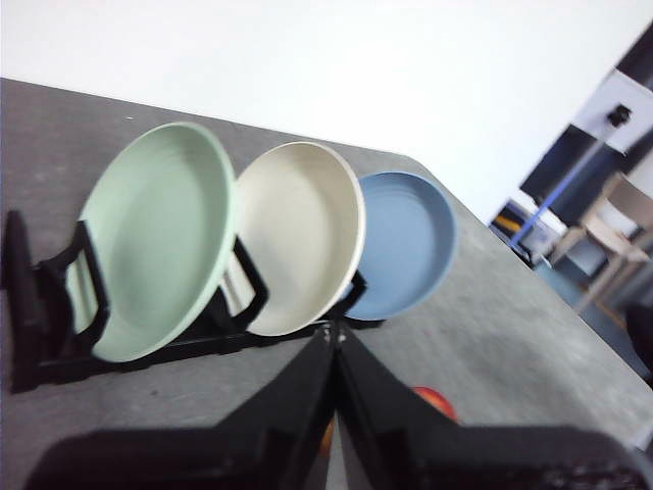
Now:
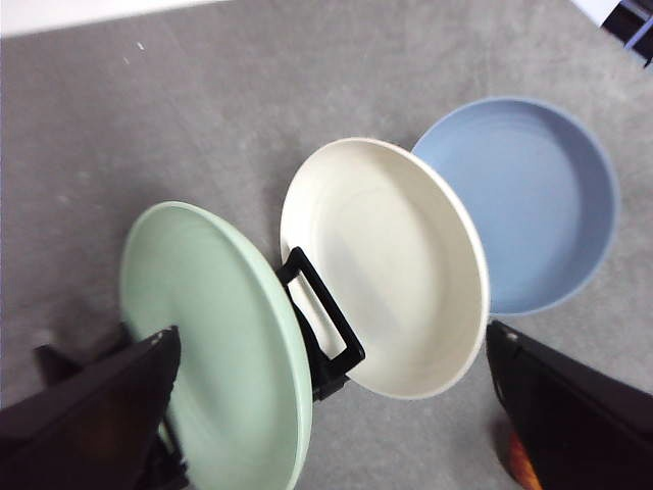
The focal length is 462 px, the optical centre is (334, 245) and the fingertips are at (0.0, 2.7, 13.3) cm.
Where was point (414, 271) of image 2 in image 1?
[315, 247]
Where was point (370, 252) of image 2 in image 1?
[286, 236]
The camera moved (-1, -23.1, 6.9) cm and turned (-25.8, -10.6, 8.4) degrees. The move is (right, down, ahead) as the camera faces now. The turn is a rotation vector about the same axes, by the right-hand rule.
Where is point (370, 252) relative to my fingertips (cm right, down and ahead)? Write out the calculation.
Match in image 1: (286, 236)
Lens distortion: small
Without the rotation = (286, 236) rotated by (25.8, 10.6, -8.4) degrees = (355, 13)
Disparity in y = 13 - 252 = -239 px
Pixels from centre = 13 - 245 = -232 px
Depth = (focal length × move down - pixels from centre × move ahead) / disparity = (462 × (-23.1) - (-232) × 6.9) / (-239) = (-10672.2 - (-1600.8)) / (-239) = -9071.4 / (-239) = 38.0 cm
Right of the camera = (x - centre x) × depth / focal length = (370 - 334) × 38.0 / 462 = 3.0 cm
Down from the camera = (y - centre y) × depth / focal length = (252 - 245) × 38.0 / 462 = 0.6 cm
Offset = (right, down, depth) - fingertips = (3.0, 0.6, 38.0) - (0.0, 2.7, 13.3) = (3.0, -2.1, 24.7) cm
Between the fingers? no
